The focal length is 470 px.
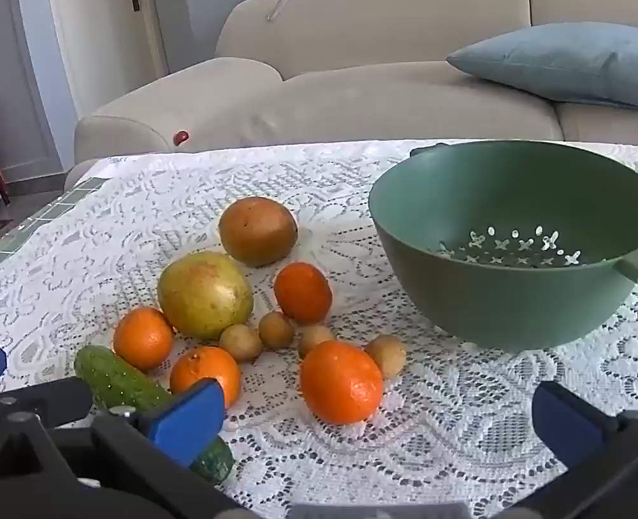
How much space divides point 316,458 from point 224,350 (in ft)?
0.294

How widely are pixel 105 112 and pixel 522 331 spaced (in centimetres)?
104.9

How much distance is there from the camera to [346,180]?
555 millimetres

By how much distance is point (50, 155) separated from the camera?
226.2 cm

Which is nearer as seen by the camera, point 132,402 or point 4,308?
point 132,402

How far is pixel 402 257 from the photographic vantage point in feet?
0.864

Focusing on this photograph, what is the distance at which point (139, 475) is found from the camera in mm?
68

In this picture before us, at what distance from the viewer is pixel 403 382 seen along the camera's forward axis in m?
0.278

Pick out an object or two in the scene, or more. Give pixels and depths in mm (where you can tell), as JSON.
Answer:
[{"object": "big yellow-green fruit", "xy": [205, 295], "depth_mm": 313}, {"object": "brownish round fruit", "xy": [259, 231], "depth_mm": 392}, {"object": "white lace cloth", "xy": [514, 414]}]

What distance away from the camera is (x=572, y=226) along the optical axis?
0.346 meters

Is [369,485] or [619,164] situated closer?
[369,485]

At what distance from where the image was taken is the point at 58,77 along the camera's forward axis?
2.147 metres

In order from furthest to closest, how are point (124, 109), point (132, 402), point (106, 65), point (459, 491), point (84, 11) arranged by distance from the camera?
point (106, 65), point (84, 11), point (124, 109), point (132, 402), point (459, 491)

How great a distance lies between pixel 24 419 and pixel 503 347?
25.1 centimetres

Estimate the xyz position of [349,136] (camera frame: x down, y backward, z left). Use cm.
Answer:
(-18.8, -71.7, -4.4)

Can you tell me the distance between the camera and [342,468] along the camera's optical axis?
23.3 cm

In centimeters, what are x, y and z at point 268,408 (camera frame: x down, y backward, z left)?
(9.0, -28.0, 3.2)

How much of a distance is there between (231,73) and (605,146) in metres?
1.018
